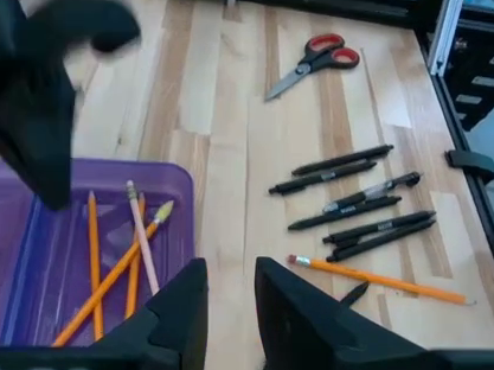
Q: The orange pencil at (141, 199) vs the black pen at (385, 201), closer to tool tip? Tell me briefly.
A: The nearer one: the orange pencil.
